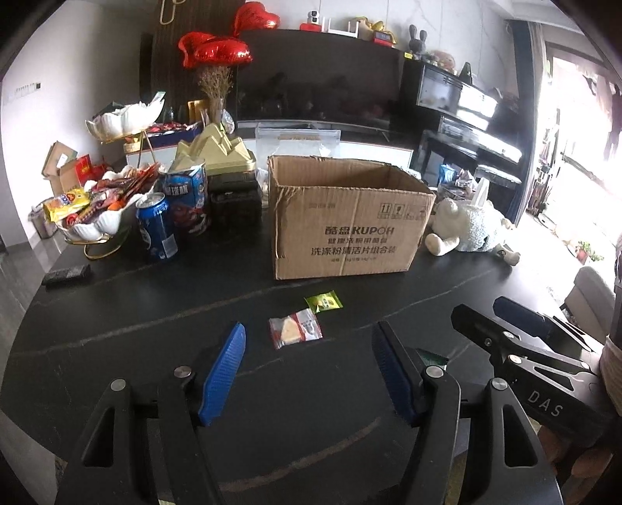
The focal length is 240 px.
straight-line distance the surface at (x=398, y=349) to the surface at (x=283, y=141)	52.6 centimetres
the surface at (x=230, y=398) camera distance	22.1 centimetres
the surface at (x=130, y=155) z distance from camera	107.9 centimetres
